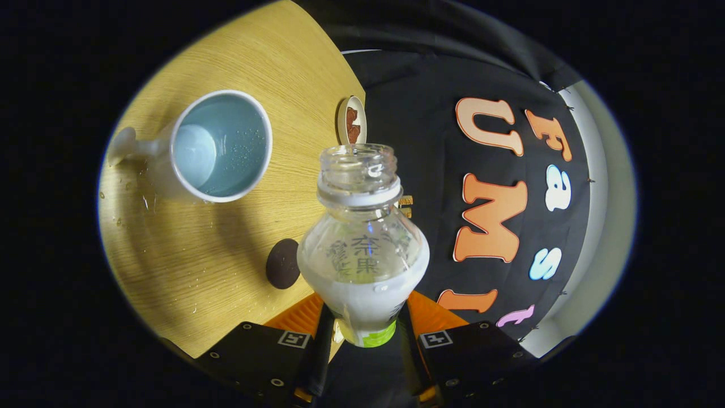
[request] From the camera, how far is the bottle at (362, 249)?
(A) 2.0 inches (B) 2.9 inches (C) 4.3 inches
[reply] B
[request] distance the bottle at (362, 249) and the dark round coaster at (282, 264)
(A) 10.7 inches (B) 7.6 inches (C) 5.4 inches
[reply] A
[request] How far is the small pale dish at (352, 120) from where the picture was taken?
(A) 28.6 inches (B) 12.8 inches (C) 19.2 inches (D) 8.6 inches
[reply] C
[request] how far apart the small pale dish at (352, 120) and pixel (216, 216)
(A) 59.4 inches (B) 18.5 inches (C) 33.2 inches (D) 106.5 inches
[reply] B
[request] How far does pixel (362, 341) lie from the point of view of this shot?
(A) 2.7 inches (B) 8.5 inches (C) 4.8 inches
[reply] C
